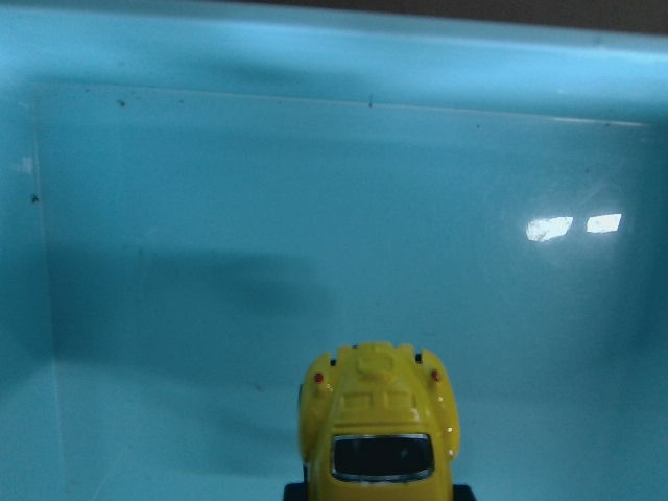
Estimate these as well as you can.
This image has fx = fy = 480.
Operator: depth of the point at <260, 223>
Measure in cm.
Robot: 20.4
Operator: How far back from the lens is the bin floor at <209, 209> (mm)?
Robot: 203
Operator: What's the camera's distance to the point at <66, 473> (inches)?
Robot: 9.1
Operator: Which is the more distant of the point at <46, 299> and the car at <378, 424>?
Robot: point at <46, 299>
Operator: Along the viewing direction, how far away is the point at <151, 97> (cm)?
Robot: 19.2
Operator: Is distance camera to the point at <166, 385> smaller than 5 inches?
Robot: No.
